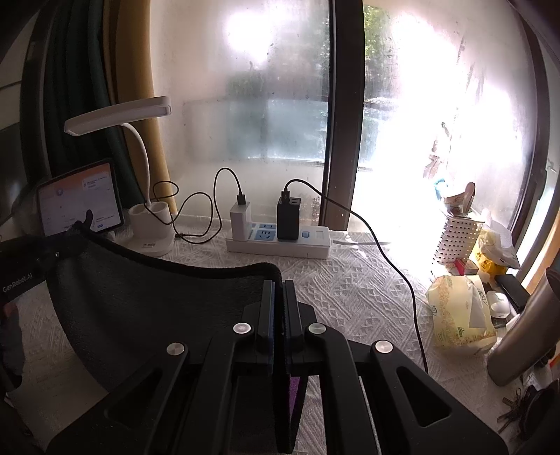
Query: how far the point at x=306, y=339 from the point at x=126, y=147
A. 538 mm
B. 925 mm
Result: A. 538 mm
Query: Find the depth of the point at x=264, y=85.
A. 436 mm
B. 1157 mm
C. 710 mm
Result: A. 436 mm
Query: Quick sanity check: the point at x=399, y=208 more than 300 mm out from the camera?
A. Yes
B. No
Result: A. Yes
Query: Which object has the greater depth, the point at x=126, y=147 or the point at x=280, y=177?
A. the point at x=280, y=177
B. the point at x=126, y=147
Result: A. the point at x=280, y=177
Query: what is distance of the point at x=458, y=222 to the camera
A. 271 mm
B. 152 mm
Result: A. 271 mm
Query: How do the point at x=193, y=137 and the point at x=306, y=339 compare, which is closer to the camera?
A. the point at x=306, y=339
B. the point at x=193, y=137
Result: A. the point at x=306, y=339
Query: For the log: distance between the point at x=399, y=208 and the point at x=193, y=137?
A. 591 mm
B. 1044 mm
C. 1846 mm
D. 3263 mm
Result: A. 591 mm
